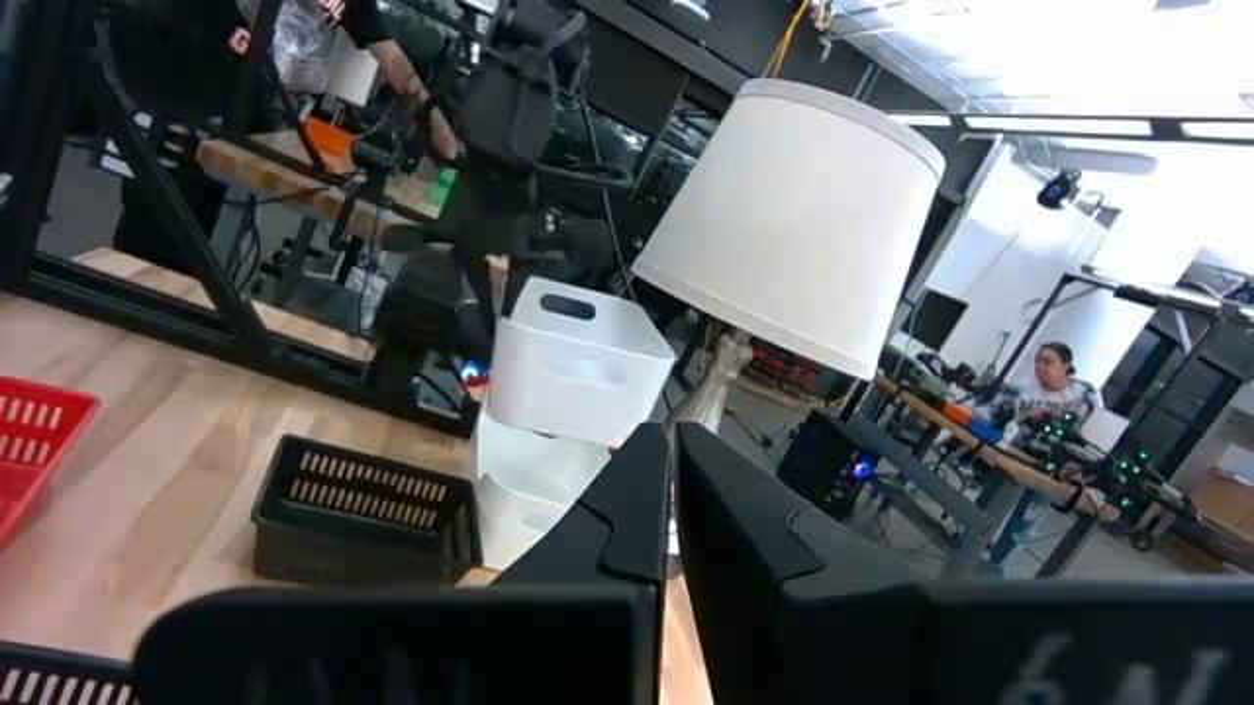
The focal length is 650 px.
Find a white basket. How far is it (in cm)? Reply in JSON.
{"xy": [580, 353], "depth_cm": 45.3}
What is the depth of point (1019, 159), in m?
4.185
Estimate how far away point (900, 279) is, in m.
0.543
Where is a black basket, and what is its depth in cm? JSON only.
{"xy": [367, 519], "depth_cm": 51.1}
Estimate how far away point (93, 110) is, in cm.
56.0
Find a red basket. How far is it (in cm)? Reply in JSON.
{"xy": [46, 412], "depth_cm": 40.1}
